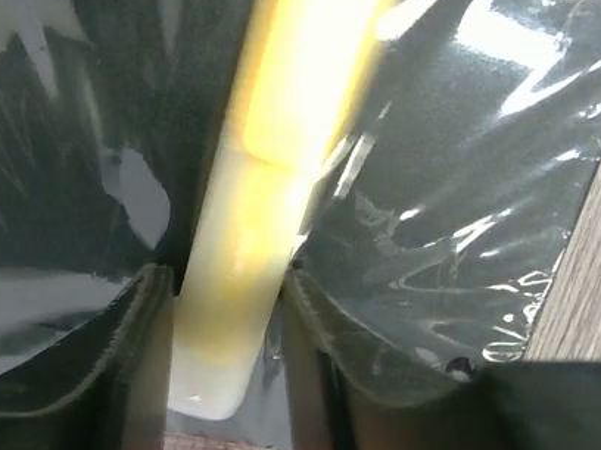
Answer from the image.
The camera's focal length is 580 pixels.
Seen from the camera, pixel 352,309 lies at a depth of 7 inches.
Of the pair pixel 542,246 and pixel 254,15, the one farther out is pixel 542,246.
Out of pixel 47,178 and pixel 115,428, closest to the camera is pixel 115,428.
